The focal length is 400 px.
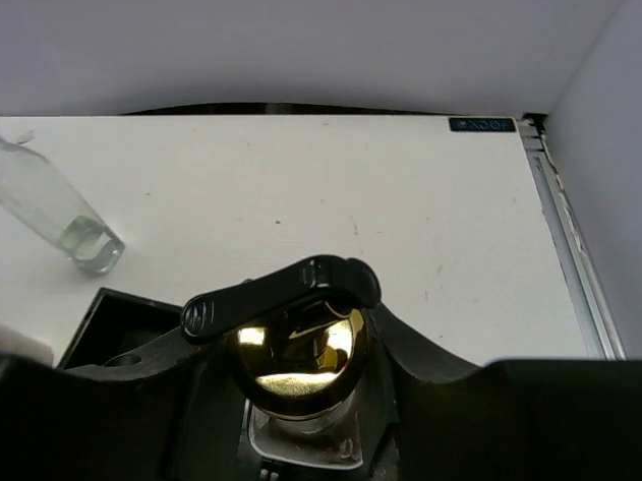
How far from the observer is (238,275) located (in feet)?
1.772

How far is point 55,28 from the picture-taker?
1.927 ft

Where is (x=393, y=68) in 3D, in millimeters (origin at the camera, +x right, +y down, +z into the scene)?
(116, -275, 638)

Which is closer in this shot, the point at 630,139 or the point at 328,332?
the point at 328,332

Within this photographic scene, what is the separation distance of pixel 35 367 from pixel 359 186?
587 mm

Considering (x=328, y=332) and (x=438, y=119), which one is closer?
(x=328, y=332)

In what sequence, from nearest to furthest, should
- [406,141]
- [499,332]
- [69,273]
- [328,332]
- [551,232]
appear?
1. [328,332]
2. [499,332]
3. [69,273]
4. [551,232]
5. [406,141]

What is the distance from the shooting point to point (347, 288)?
0.088 metres

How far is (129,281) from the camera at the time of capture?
21.09 inches

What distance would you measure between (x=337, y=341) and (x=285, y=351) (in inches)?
0.54

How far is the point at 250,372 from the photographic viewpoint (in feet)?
0.335

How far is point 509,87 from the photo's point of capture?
653mm

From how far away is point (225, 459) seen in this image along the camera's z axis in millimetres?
94

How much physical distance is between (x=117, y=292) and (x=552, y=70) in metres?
0.697

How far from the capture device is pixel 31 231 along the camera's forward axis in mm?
577

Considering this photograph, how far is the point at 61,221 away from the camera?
444 millimetres

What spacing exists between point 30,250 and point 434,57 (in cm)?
66.4

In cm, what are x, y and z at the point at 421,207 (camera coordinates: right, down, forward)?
(14.9, -4.8, 58.9)

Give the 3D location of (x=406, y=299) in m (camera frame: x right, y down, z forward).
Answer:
(0.111, 0.077, 0.517)

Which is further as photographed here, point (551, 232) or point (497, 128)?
point (497, 128)

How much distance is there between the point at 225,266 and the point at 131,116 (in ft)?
1.163

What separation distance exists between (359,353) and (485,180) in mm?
581

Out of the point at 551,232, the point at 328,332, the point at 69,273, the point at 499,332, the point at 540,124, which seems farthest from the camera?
the point at 540,124
